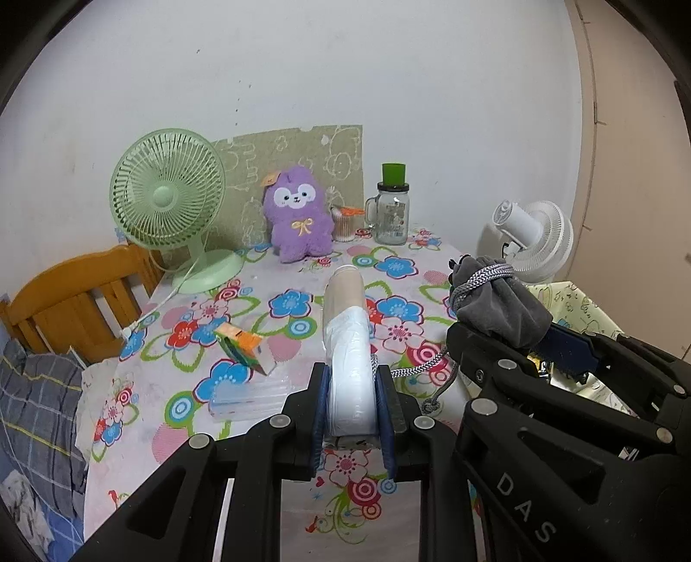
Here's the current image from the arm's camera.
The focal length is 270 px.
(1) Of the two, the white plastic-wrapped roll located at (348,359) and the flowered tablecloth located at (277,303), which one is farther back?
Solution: flowered tablecloth
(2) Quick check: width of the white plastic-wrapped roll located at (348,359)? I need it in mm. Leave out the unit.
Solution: 20
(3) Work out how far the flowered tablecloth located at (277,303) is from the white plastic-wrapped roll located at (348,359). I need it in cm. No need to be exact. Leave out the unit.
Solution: 35
